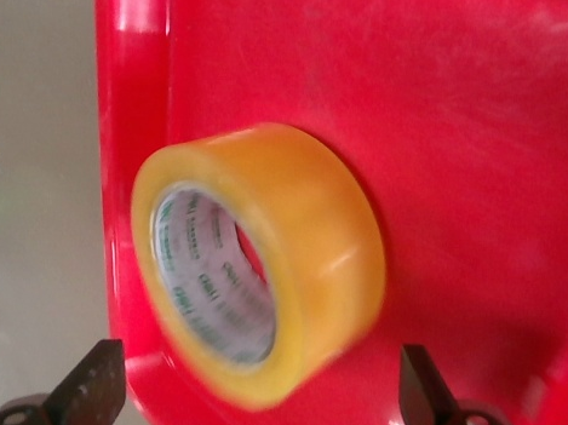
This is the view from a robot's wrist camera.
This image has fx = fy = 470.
Seen from the gripper's frame, the fingertips reach the plain red tray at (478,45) by moving 69 mm right, 105 mm up and 2 mm back.
The forward distance from the fingertips along the tool axis to the tape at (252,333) is 52 mm.
The sideways correction needed to align the end effector with the tape is 10 mm left.
